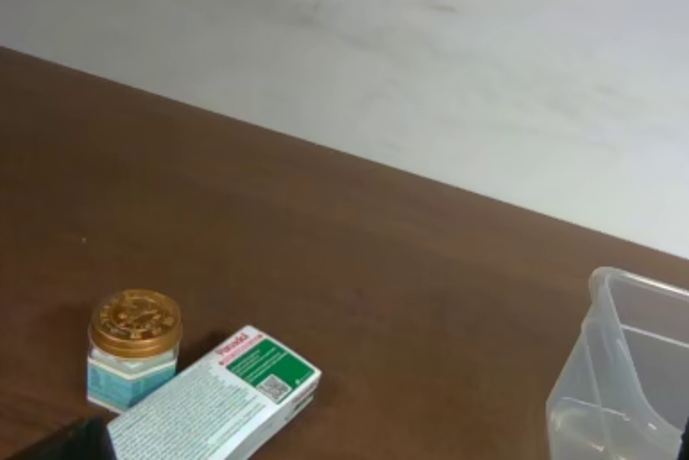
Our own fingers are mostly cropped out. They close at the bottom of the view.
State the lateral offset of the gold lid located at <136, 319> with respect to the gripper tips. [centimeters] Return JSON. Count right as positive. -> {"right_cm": -12.2}
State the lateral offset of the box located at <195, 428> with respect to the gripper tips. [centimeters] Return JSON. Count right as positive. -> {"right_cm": -8.9}
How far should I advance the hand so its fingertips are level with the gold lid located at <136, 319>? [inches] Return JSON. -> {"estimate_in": 6.0}
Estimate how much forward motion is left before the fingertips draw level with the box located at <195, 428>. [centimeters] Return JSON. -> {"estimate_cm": 11.9}
